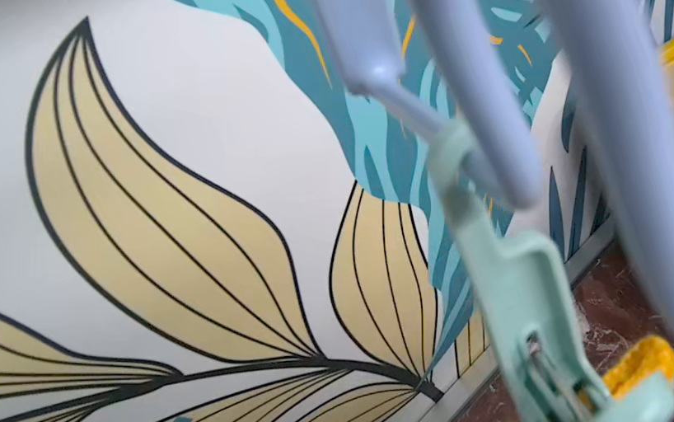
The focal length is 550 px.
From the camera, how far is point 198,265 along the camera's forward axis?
32.9cm

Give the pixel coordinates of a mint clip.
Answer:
[564,408]

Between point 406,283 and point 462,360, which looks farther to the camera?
point 462,360

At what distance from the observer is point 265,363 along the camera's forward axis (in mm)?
372

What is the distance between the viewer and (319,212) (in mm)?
360

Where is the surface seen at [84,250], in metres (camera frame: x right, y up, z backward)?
(-0.110, -0.016, -0.297)

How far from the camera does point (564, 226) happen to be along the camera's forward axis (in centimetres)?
52.0

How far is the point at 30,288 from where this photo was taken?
290mm

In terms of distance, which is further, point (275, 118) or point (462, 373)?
point (462, 373)

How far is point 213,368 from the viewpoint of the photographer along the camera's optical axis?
35.3 centimetres

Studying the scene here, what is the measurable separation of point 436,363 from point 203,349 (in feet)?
0.67

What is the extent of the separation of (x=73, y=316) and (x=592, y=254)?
441 millimetres

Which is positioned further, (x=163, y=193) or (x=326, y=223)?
(x=326, y=223)

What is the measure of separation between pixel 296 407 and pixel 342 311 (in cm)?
6.5

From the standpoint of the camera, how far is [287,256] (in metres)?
0.36

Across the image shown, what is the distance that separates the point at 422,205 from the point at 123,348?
0.651 ft

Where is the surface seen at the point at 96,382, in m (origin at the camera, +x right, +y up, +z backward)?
(-0.112, -0.079, -0.319)

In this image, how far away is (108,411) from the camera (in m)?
0.33
